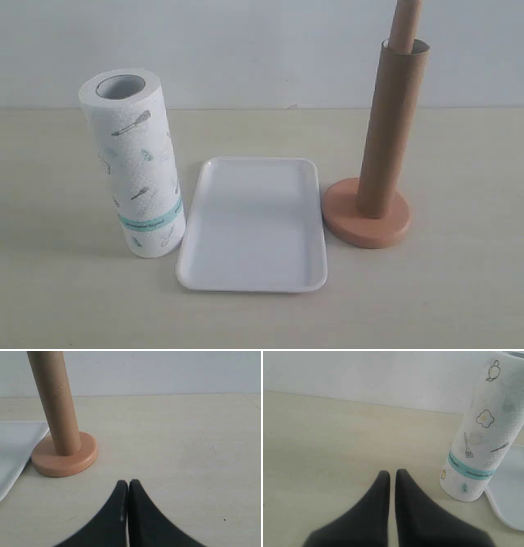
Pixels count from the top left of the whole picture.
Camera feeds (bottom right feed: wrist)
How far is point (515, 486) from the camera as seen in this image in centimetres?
40.4

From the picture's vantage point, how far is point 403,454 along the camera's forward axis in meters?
0.456

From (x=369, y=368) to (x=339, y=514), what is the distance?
45.2 cm

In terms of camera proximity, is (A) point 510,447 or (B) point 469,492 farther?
(A) point 510,447

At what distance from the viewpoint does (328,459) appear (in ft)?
1.342

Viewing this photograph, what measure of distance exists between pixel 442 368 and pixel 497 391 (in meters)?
0.386

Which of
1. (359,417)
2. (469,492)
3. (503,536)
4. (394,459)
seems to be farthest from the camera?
(359,417)

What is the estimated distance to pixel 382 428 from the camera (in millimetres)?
545

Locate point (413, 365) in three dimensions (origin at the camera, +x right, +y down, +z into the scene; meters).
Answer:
(0.062, -0.224, 0.606)

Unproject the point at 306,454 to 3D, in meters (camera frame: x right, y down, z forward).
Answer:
(-0.176, 0.030, 0.413)

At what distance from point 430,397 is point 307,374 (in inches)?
15.60

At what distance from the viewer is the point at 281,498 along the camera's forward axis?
31.5 cm

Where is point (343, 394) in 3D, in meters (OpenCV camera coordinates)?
(-0.163, -0.151, 0.664)

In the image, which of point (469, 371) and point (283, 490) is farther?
point (469, 371)

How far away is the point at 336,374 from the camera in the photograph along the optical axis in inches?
24.67

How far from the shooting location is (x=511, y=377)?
0.240m

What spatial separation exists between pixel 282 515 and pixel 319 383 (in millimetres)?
463

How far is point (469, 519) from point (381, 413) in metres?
0.397

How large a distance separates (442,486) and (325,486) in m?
0.210

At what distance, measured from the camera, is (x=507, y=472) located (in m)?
0.439

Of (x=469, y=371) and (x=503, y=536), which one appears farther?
(x=469, y=371)

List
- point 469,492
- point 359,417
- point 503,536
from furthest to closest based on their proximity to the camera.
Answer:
point 359,417, point 469,492, point 503,536

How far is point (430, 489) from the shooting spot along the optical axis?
0.373 m
